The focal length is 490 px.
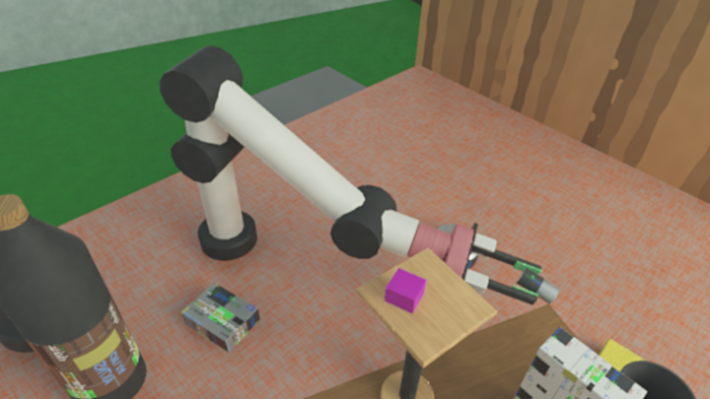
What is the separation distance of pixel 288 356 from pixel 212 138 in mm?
317

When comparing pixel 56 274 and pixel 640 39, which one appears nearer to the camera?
pixel 56 274

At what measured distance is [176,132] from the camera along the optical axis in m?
2.57

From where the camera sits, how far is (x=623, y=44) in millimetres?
925

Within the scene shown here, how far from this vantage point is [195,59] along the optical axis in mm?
611

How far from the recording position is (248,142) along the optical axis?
0.63 meters

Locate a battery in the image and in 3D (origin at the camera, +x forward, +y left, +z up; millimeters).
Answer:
(537,286), at (632, -242, -115)

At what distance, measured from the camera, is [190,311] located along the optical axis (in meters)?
0.70

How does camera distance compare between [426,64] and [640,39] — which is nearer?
[640,39]

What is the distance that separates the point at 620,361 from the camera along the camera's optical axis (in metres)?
0.65

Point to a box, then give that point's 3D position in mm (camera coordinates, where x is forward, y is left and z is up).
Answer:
[221, 316], at (696, 186, -164)

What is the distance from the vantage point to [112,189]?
7.313 ft

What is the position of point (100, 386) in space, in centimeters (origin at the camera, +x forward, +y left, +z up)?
(58.8, 29.6, -21.9)

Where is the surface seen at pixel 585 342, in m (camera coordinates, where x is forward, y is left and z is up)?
(0.704, -0.341, -0.211)

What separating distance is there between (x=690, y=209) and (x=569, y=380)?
25.49 inches

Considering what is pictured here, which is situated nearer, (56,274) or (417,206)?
(56,274)

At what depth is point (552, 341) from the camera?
0.51 m

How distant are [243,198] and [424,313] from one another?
0.53 meters

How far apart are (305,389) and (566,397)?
32.5 cm

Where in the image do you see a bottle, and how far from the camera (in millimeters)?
(61, 306), 492 millimeters
